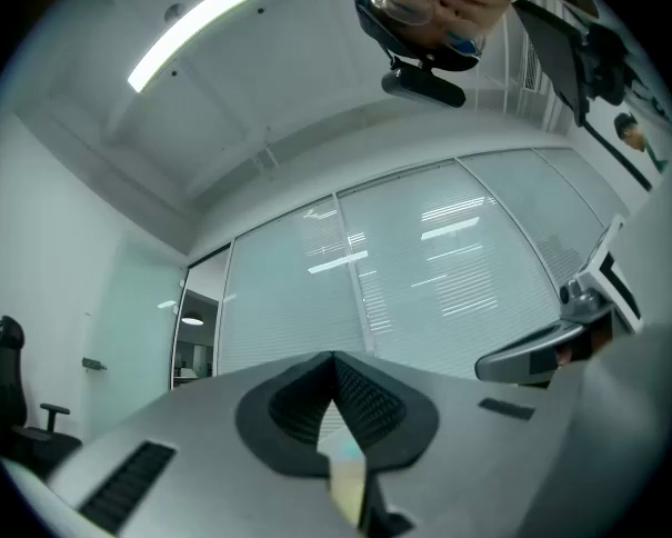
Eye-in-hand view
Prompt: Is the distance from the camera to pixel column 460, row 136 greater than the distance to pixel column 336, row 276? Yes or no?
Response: Yes.

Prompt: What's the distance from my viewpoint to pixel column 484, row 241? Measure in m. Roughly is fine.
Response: It's roughly 0.75 metres from the lens.

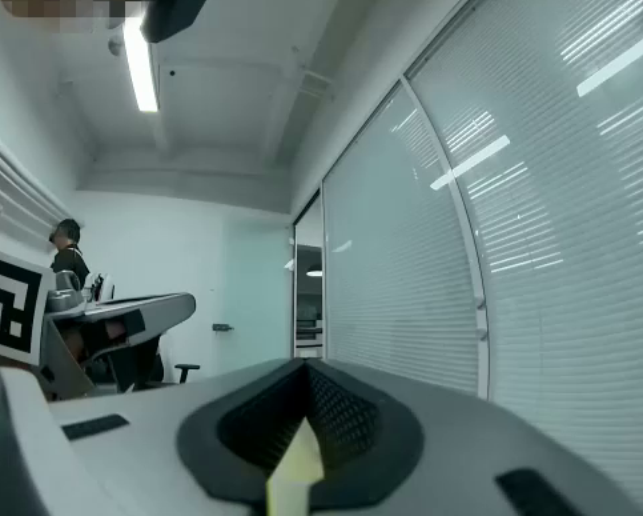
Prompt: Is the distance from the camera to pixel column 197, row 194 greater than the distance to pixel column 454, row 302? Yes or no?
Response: Yes.

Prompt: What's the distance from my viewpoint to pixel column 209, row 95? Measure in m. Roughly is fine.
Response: It's roughly 1.55 metres from the lens.

